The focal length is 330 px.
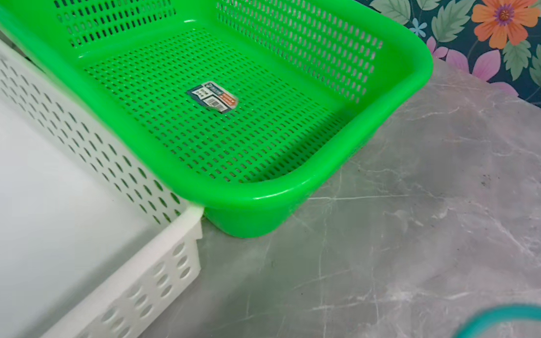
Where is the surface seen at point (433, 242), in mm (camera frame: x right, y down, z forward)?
(147, 62, 271)

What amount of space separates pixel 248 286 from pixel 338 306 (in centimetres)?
6.8

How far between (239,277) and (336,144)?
0.396 feet

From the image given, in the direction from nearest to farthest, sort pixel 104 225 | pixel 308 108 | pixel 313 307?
pixel 313 307, pixel 104 225, pixel 308 108

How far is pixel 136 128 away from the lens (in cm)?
21.1

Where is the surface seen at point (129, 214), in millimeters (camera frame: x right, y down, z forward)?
(-110, 35, 287)

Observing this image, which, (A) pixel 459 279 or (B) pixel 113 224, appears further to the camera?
(B) pixel 113 224

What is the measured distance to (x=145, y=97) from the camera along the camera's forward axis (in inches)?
15.23

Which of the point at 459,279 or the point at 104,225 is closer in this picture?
the point at 459,279

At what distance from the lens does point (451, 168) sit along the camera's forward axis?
1.089 feet

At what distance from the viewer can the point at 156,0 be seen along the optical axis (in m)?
0.45

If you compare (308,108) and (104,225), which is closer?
(104,225)

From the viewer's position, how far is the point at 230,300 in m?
0.24

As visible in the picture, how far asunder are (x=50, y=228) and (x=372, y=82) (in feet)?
1.02

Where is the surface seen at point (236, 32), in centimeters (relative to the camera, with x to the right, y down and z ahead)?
(-4.2, -17.5, 47.1)

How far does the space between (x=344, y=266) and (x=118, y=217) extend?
0.603ft

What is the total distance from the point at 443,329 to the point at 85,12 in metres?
0.46

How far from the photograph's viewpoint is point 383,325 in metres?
0.23

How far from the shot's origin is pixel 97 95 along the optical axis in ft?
0.74

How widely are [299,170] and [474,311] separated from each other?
17.8cm

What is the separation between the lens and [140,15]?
0.45 m

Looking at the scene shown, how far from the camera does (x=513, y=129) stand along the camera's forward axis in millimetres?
376

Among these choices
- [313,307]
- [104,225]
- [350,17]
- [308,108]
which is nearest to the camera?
[313,307]
